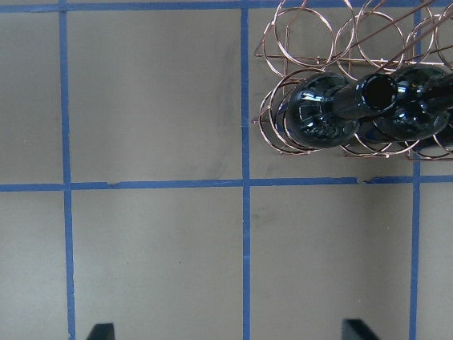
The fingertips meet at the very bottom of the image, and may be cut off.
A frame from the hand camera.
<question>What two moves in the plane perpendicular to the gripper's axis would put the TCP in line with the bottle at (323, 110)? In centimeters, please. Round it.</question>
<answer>10 cm to the right and 12 cm up</answer>
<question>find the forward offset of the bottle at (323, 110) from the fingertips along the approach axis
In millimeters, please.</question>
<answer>183 mm</answer>
